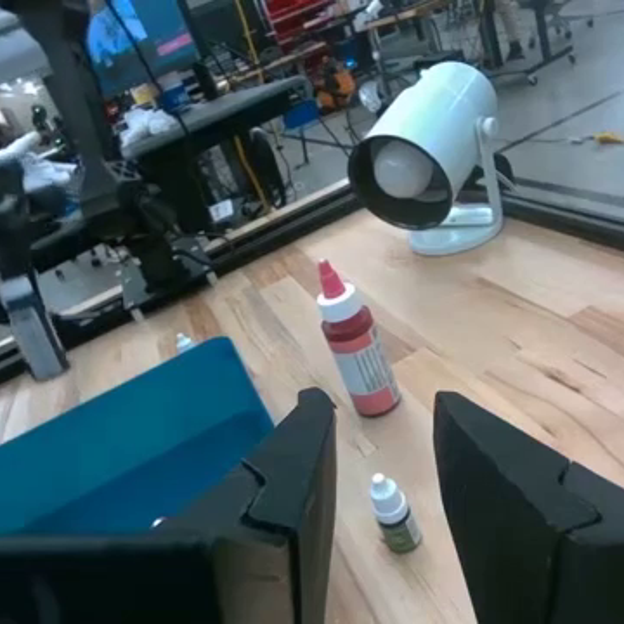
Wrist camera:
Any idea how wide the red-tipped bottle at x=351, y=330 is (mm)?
33 mm
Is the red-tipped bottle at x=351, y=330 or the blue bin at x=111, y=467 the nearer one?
the red-tipped bottle
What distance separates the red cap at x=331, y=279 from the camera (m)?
0.366 m
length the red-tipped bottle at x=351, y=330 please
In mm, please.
117 mm
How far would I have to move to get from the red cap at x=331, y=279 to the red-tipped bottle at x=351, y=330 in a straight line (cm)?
3.5 cm
